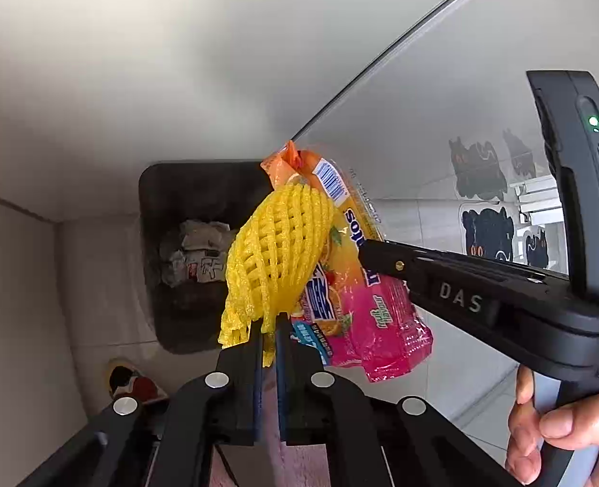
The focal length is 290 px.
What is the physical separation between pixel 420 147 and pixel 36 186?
0.48m

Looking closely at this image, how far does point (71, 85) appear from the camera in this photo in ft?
0.39

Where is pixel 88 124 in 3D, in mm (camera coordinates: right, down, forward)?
(-158, -93, 168)

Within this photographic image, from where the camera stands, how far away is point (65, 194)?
300 millimetres

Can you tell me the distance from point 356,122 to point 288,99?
0.266ft

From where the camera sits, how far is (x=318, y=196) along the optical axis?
156 millimetres

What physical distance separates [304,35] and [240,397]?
167 millimetres

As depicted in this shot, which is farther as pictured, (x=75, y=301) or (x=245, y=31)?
(x=75, y=301)

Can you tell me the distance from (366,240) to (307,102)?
0.12 meters

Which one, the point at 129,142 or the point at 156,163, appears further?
the point at 156,163

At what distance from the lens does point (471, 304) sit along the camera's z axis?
83 millimetres

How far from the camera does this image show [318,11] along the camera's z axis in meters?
0.11

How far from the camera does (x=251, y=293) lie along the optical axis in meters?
0.11

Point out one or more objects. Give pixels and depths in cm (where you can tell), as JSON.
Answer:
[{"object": "dark trash bin", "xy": [159, 208]}, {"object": "yellow foam fruit net", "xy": [274, 255]}, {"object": "wrapper", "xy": [370, 303], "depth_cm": 15.5}]

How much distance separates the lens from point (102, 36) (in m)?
0.09

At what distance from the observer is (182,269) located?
431mm

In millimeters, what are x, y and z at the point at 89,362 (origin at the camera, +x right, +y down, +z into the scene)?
(-446, 258, 475)

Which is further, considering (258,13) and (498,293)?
(258,13)
